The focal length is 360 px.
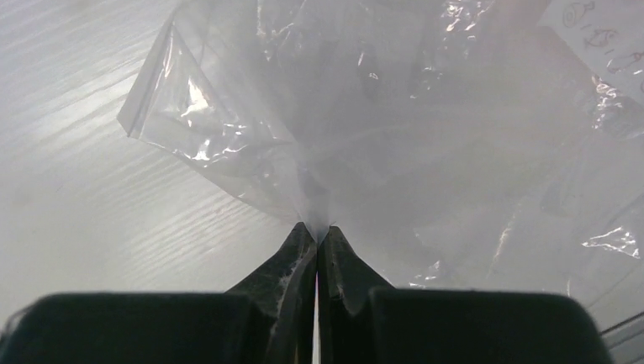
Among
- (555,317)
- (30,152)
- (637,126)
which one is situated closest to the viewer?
(555,317)

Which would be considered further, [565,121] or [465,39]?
[565,121]

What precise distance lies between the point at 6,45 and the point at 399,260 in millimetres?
237

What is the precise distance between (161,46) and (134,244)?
0.359ft

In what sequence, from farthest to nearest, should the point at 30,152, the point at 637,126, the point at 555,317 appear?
the point at 637,126 > the point at 30,152 > the point at 555,317

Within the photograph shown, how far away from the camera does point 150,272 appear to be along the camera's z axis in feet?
0.697

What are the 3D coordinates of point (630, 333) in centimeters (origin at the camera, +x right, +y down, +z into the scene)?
(25.3, 12.4, 29.1)

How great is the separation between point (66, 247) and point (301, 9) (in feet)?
0.592

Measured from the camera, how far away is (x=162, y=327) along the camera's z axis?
32 millimetres

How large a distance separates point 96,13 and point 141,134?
2.31 inches

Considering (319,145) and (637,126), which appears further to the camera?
(637,126)

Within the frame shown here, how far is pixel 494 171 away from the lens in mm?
224

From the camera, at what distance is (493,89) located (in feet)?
0.682

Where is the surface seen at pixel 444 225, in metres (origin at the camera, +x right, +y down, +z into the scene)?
(0.078, 0.028, 0.231)

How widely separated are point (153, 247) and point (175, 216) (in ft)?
0.077

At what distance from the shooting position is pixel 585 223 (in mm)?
248

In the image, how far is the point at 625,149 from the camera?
0.234 m

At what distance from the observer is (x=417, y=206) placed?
22.3 centimetres

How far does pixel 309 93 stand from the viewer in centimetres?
19.1

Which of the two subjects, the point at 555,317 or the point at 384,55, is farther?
the point at 384,55

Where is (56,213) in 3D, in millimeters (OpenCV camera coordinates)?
(-143, 17, 193)

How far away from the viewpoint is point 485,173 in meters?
0.224

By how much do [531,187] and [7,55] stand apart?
297 mm
